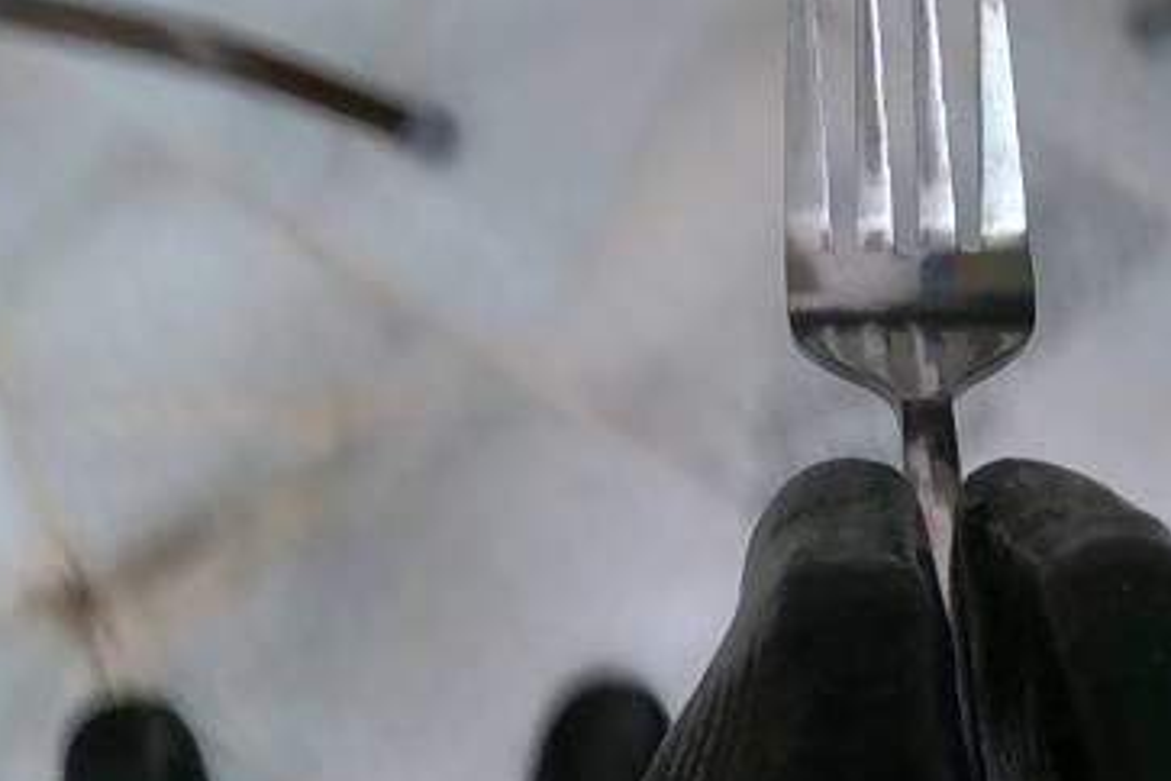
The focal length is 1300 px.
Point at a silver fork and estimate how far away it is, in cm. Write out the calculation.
Position in the image: (917, 321)
Opposite edges: (788, 278), (1026, 253)
Apparent size = √((1026 - 788)² + (278 - 253)²) = 239 px
Real size ≈ 2.2 cm
Depth = focal length × real size / apparent size = 1300 × 2.2 / 239 = 12.0 cm
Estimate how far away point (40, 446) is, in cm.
67.8
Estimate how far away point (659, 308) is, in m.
0.683
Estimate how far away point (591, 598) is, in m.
0.669
